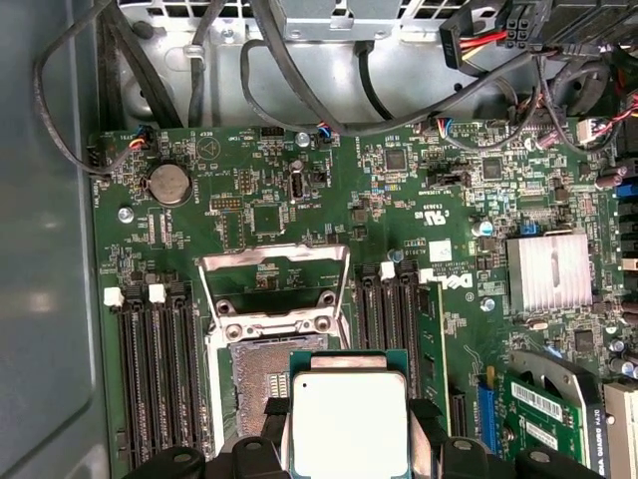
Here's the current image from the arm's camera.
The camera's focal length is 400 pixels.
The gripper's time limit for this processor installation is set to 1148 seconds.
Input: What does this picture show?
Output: It shows a gripper holding a computer processor over a green motherboard inside an open metal case.
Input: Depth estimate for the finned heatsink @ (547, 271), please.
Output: Looks like 8.7 inches.
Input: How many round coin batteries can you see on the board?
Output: Just one.
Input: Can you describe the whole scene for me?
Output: A green circuit board sits inside a grey metal computer case, with dark cables running along the top. Black gripper fingers at the bottom hold a square processor near an open socket, which has black memory slots on both sides. A silver finned heatsink is mounted on the right side of the board.
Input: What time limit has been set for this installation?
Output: The time limit is set to 1148 seconds.
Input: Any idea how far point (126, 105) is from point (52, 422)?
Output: About 6.4 inches, straight-line.
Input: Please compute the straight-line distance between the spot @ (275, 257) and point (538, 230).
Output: About 6.1 inches apart.
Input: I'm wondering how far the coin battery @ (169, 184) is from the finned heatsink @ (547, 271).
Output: That's roughly 8.3 inches.
